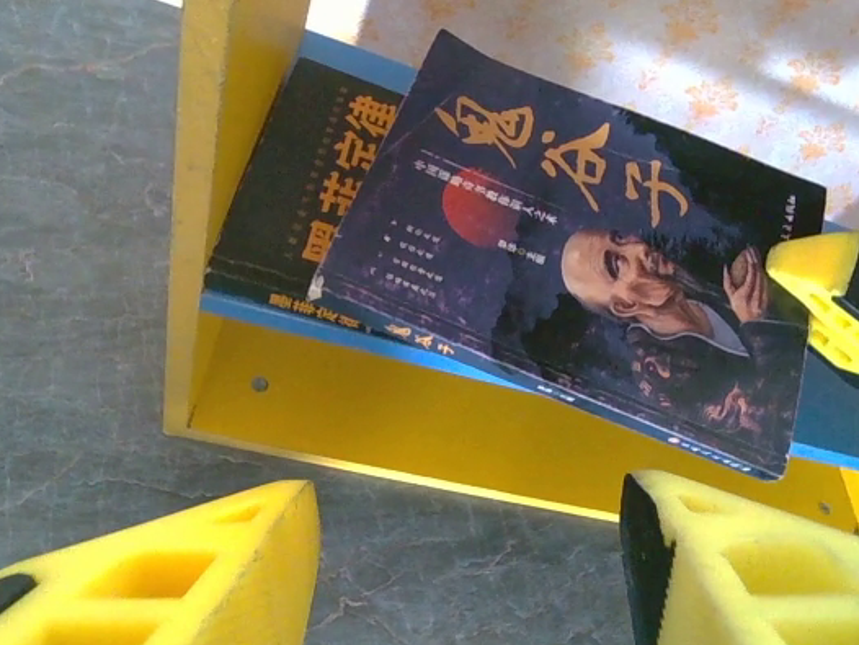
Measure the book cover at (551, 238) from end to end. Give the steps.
Actual size ≈ 21.0 cm
Edge pixels: (374, 165), (805, 343)
Size in pixels = √((805 - 374)² + (343 - 165)²) = 466 px
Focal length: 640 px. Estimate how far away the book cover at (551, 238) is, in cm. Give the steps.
Depth = focal length × actual size / size in pixels = 640 × 21.0 / 466 = 28.8 cm
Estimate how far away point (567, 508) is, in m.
0.411
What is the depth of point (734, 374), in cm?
27.6
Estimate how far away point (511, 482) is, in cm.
40.3
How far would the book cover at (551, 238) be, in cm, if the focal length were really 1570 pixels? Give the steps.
Depth = focal length × actual size / size in pixels = 1570 × 21.0 / 466 = 70.8 cm
